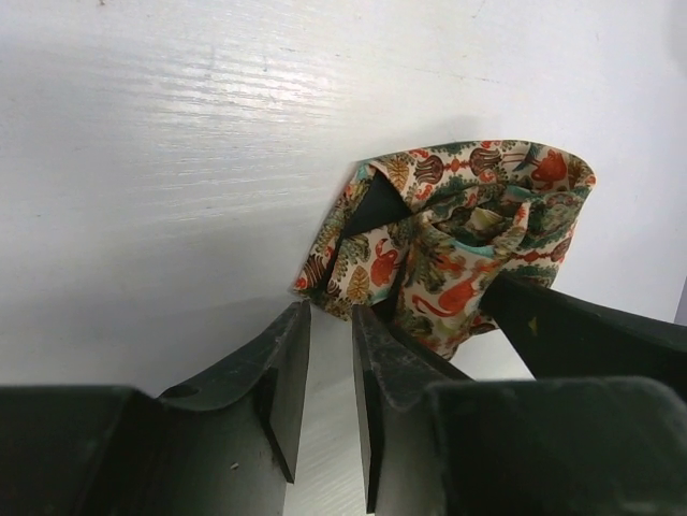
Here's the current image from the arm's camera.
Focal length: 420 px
Prompt: In this photo, does the spot at (497,317) lie less than 8.5 cm from the point the shot was taken from?
Response: No.

Prompt: Need the closer of the spot at (422,201) and the worktop at (161,161) to the camera.
Response: The worktop at (161,161).

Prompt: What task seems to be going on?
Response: Picking up or folding a cloth

Prompt: how much further is the spot at (632,120) than the spot at (79,342) from the cam
Response: 20.8 cm.

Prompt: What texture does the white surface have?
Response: It has a faint wood-grain texture.

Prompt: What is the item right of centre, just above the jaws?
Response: It is a crumpled, folded piece of fabric.

